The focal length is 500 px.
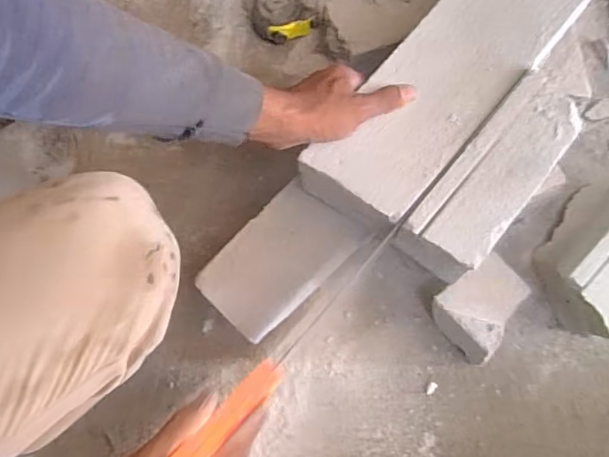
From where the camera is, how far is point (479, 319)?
1.806 feet

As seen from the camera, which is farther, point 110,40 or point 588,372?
point 588,372

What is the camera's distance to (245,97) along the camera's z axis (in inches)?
16.04

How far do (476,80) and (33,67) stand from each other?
40.9 centimetres

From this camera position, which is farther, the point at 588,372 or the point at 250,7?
the point at 250,7

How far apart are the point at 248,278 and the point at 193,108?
0.229 metres

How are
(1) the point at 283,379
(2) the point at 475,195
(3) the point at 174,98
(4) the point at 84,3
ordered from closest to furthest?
(4) the point at 84,3, (3) the point at 174,98, (2) the point at 475,195, (1) the point at 283,379

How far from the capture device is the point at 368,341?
2.018 ft

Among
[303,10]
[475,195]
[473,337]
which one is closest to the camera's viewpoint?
[475,195]

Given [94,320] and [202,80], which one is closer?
[94,320]

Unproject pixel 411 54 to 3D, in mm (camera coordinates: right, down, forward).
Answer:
(115, -186, 536)

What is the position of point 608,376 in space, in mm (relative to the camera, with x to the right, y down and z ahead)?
(371, 180, 610)

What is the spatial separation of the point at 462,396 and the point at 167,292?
0.407 m

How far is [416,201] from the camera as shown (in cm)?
47.5

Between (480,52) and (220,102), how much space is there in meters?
0.299

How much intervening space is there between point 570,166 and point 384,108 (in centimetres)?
35.3

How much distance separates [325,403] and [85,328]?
35.6 centimetres

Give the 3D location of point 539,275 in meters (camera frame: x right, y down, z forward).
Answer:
(0.297, 0.059, 0.632)

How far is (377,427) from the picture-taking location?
0.588 meters

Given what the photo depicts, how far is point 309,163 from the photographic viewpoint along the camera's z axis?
0.494 m

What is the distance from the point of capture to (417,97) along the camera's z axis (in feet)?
1.674

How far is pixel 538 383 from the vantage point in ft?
1.976

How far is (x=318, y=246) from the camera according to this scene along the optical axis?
22.73 inches
